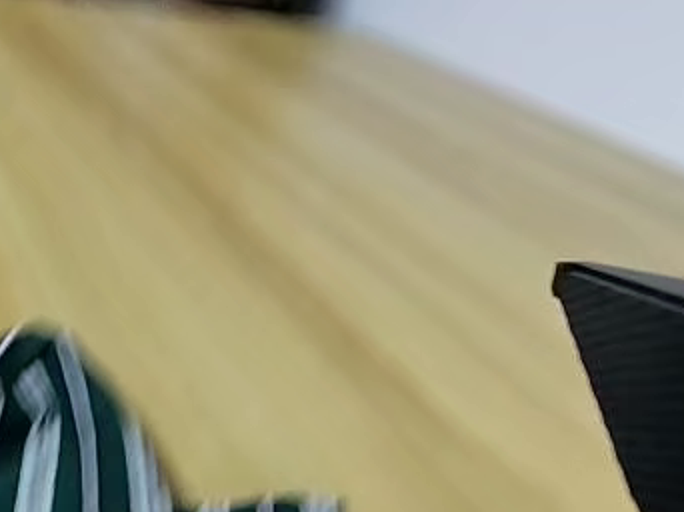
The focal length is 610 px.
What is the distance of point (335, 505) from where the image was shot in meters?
0.22

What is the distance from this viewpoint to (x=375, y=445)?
0.819 ft

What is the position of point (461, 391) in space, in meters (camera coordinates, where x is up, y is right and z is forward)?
(-0.062, 0.054, 0.293)

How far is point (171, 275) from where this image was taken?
0.30 m

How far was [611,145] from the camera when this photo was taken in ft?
2.33

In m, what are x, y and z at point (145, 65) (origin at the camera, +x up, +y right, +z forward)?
(0.181, -0.186, 0.549)

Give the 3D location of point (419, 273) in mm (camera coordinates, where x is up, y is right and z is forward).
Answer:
(-10, 45, 372)

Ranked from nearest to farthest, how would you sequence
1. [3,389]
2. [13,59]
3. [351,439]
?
1. [3,389]
2. [351,439]
3. [13,59]

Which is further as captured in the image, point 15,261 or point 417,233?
point 417,233

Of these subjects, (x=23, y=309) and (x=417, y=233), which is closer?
(x=23, y=309)

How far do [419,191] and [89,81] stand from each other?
0.948 ft

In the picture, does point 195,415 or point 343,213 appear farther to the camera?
point 343,213

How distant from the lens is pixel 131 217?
334 mm

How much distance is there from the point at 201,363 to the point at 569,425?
6.66 inches

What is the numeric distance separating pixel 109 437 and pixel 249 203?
0.21m

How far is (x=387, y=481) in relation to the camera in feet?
0.78

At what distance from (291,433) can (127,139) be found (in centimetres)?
26.6

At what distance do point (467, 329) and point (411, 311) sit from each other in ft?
0.10

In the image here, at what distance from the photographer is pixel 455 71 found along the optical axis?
0.84m

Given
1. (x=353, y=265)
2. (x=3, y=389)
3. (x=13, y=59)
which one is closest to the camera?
(x=3, y=389)

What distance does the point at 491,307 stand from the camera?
361 mm

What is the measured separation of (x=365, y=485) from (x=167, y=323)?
0.11 m

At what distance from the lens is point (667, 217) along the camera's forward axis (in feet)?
1.83
